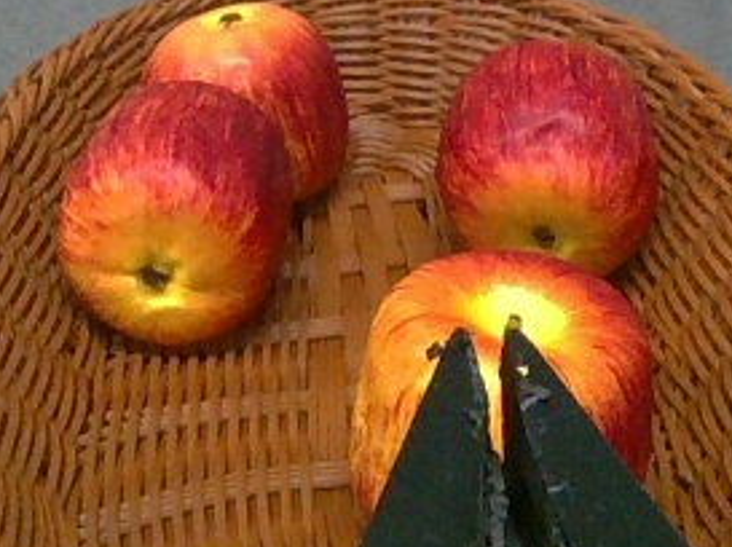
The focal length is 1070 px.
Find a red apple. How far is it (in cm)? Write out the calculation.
Position in the image: (266, 52)
Edges: (191, 19), (348, 144)
Span in pixels = sqrt((348 - 191)**2 + (144 - 19)**2) = 201 px
Actual span ~ 6.8 cm
Distance = focal length * actual span / span in pixels = 1070 * 6.8 / 201 = 36.2 cm
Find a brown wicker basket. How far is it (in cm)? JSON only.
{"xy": [92, 534], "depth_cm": 25.7}
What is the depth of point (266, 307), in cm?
34.0
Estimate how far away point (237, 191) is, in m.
0.290
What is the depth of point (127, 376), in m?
0.311
